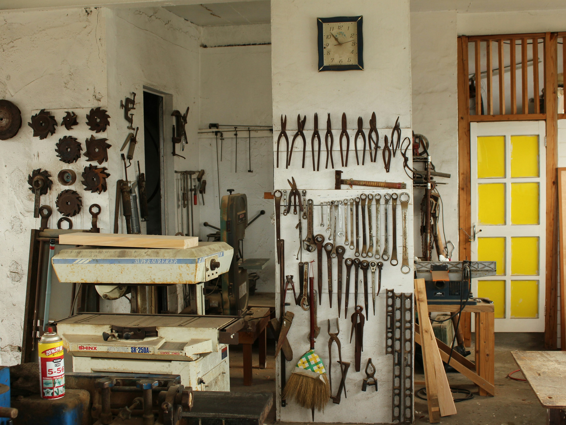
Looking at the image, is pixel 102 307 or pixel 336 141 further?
pixel 102 307

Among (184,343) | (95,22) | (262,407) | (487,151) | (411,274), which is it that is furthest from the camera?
(487,151)

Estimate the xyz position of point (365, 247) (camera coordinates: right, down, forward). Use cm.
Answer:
(52, 22, 304)

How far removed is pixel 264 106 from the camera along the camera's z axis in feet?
17.7

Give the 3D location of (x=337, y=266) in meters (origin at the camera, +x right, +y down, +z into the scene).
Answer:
(0.35, 0.35, 3.07)

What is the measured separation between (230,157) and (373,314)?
2968mm

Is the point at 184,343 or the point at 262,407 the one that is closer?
the point at 262,407

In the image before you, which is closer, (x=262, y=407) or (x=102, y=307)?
(x=262, y=407)

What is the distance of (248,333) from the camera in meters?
3.63

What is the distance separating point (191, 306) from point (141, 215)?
1.02m

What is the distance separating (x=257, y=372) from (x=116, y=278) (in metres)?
2.09

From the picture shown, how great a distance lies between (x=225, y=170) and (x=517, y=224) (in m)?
3.07

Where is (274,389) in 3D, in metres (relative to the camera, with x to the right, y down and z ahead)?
(-0.06, 1.35, 3.66)

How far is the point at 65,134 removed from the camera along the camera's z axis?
3653 mm

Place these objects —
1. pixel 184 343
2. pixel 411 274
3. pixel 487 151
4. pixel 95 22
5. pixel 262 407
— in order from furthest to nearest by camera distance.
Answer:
pixel 487 151 → pixel 95 22 → pixel 411 274 → pixel 184 343 → pixel 262 407

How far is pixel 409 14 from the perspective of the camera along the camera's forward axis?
315 centimetres

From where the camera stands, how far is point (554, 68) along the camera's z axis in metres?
4.36

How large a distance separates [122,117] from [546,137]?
3.70 m

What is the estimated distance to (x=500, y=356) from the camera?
4.14m

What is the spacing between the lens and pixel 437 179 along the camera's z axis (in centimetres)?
440

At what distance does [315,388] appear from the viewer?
296cm

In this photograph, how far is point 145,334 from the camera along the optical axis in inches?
86.2

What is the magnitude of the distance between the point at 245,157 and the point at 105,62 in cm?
215
